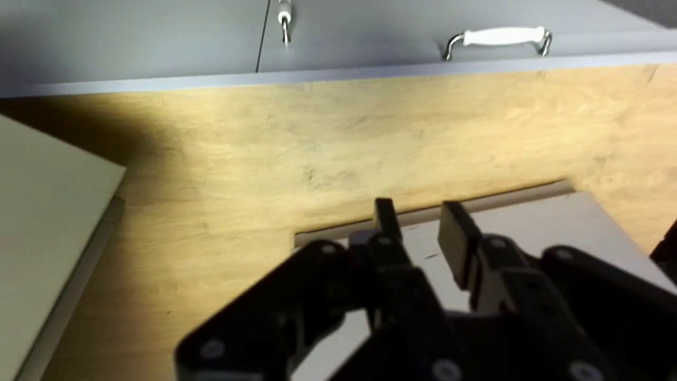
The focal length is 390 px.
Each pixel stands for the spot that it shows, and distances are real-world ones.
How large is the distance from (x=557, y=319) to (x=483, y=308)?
0.036 metres

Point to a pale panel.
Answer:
(48, 233)

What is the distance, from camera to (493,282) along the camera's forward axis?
0.109 m

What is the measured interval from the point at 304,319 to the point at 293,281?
0.011m

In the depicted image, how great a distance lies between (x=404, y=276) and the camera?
100 mm

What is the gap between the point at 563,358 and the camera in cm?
7.2

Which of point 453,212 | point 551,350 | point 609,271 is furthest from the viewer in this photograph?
point 453,212

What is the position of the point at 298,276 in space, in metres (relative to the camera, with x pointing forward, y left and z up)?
(0.106, 0.012, -0.023)

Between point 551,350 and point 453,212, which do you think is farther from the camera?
point 453,212

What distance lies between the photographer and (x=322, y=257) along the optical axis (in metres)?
0.115

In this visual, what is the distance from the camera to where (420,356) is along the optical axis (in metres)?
0.072

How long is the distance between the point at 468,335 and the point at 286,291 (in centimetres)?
4.5

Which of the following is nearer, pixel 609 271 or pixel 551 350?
pixel 551 350

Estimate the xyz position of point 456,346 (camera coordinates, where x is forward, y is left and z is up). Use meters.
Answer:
(0.075, -0.022, -0.030)

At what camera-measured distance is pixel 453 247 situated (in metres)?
0.152

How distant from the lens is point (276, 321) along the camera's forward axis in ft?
0.296

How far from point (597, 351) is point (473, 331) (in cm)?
2.4

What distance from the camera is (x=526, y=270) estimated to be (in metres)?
0.105
